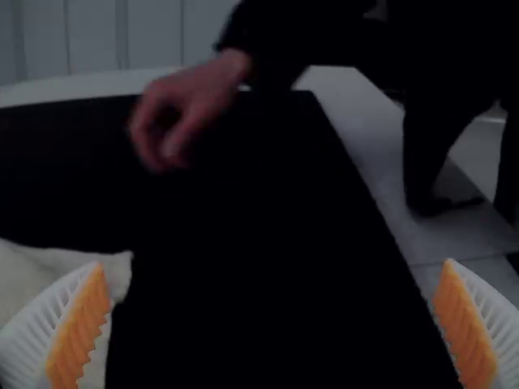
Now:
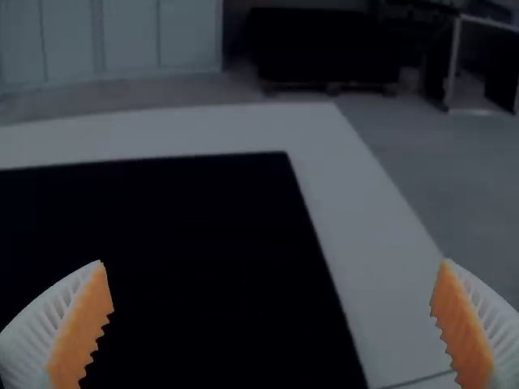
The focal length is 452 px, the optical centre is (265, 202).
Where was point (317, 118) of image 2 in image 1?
[340, 79]
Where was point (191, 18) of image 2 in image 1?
[215, 25]
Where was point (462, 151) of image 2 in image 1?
[478, 156]
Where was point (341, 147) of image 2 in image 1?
[363, 97]
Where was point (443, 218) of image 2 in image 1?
hidden
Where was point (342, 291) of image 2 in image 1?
[370, 182]
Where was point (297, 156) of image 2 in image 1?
[322, 99]
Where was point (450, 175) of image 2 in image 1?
hidden
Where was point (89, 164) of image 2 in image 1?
[124, 97]
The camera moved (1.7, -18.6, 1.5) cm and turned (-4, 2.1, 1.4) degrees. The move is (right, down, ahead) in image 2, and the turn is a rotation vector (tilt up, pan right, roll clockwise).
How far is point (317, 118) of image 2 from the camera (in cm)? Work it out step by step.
Match in image 1: (340, 79)
Lens distortion: too large to triangulate
Depth ≈ 102.4 cm
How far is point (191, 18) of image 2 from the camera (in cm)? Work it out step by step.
Match in image 1: (215, 25)
Lens distortion: too large to triangulate
Depth ≈ 300.4 cm
